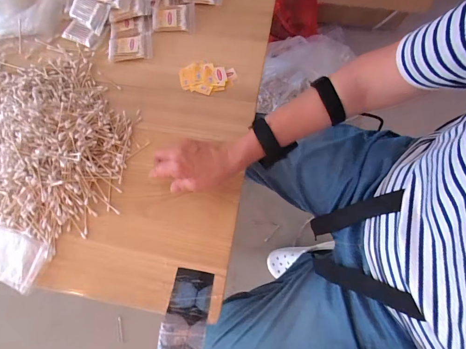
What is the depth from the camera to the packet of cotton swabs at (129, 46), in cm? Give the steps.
Edge pixels: (108, 50), (151, 45)
Real size across the line of sight ≈ 9.4 cm
Size in the image = √((151 − 108)² + (50 − 45)²) = 43 px
Focal length ≈ 270 px
Depth = focal length × real size ÷ size in the image = 270 × 9.4 ÷ 43 = 59.0 cm
